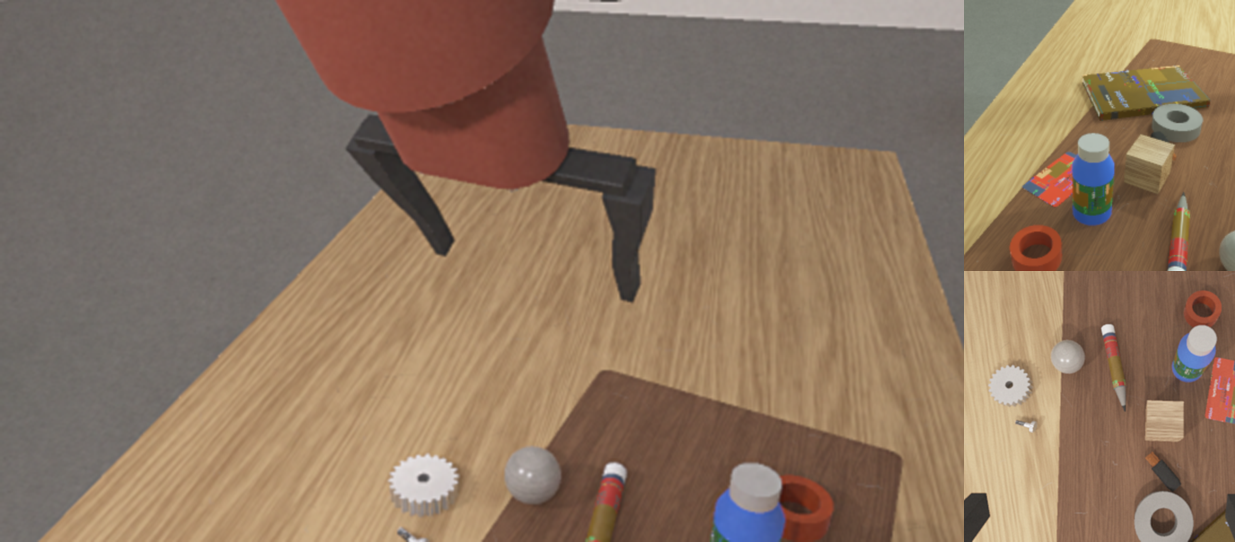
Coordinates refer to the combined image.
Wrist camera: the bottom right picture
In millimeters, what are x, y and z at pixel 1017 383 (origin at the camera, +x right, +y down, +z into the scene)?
(-105, -30, 425)

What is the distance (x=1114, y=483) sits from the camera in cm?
39.9

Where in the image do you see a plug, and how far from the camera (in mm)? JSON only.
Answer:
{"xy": [1163, 472], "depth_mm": 383}

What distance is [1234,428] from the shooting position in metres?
0.397

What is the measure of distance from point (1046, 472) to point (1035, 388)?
0.369ft

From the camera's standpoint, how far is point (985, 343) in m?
0.457

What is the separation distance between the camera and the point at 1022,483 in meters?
0.412

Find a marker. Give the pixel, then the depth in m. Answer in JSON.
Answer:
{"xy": [1114, 363], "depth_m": 0.414}

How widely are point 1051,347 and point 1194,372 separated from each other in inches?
7.84

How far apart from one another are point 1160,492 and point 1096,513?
0.084 m

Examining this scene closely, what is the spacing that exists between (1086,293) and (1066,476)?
255 millimetres

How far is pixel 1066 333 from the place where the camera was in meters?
0.448

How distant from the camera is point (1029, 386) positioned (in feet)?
1.403

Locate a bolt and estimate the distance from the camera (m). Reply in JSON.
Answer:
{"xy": [1029, 425], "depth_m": 0.416}

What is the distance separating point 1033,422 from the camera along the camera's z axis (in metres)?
0.414

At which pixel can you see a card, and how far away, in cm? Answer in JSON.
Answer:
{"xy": [1229, 391], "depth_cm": 40.7}

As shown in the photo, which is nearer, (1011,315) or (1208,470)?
(1208,470)

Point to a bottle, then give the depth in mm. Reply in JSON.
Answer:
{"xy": [1194, 354], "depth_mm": 339}

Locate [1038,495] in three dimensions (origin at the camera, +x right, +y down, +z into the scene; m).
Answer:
(-0.076, 0.111, 0.407)

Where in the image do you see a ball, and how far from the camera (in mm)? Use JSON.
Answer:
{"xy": [1067, 356], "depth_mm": 396}

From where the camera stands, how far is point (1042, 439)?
16.59 inches
